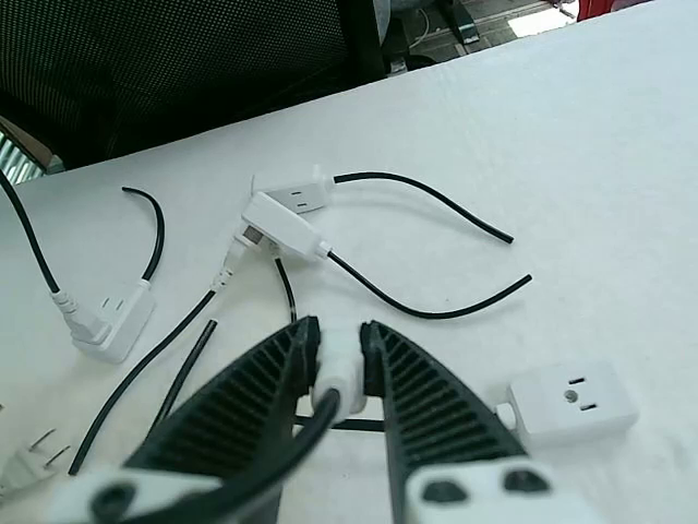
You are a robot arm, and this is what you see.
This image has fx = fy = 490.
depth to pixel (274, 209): 29.1 cm
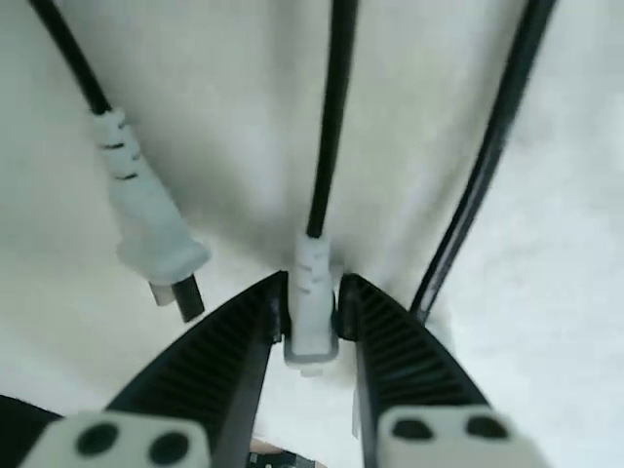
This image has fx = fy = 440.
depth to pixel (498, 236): 10.5 cm
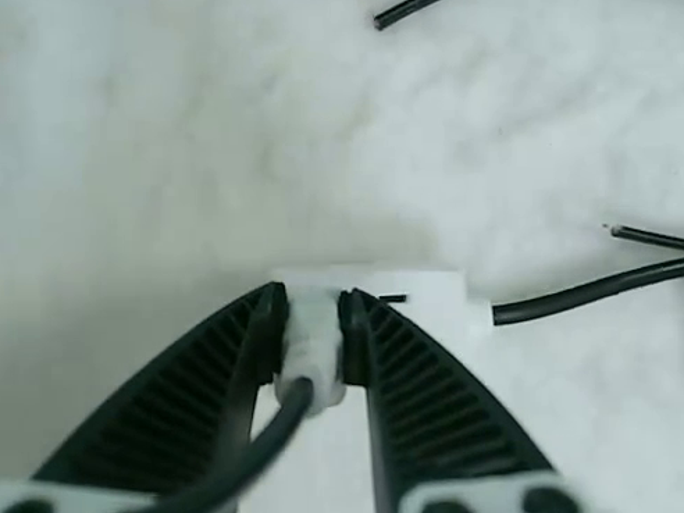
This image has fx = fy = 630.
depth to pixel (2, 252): 15.8 cm
